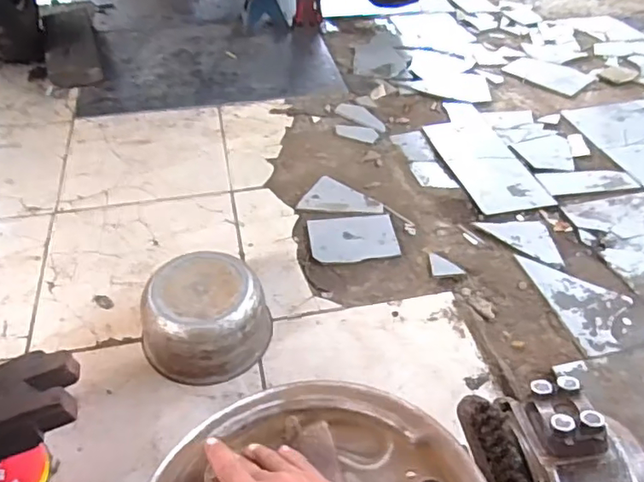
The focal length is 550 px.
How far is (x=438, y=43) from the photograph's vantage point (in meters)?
1.901

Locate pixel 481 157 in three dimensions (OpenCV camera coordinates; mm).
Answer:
(412, -217, 1425)

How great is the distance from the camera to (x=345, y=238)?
1204 mm

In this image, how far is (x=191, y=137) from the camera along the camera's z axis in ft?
4.751

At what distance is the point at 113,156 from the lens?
4.509ft

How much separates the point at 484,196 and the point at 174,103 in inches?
35.99

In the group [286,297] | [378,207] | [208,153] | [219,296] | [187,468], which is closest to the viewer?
[187,468]

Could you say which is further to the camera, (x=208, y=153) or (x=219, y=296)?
(x=208, y=153)

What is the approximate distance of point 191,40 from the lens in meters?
1.865

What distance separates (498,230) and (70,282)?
35.86 inches

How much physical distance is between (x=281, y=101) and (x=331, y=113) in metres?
0.149

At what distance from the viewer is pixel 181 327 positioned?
87.8 centimetres

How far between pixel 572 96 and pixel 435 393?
1153mm

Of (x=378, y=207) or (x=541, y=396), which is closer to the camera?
(x=541, y=396)

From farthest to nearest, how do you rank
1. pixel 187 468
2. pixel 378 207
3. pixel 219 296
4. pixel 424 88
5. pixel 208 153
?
pixel 424 88
pixel 208 153
pixel 378 207
pixel 219 296
pixel 187 468

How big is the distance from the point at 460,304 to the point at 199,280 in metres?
0.503

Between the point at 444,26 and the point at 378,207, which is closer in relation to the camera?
the point at 378,207

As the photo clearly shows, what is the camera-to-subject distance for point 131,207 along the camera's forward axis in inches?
49.93

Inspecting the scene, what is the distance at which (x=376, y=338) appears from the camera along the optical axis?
1.008 meters

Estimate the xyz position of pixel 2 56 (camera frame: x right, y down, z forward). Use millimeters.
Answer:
(-991, -572, 1704)

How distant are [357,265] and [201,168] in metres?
0.495

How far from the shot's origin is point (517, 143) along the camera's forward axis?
4.813 ft

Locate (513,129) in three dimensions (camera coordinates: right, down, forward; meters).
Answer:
(0.526, -0.305, 1.510)
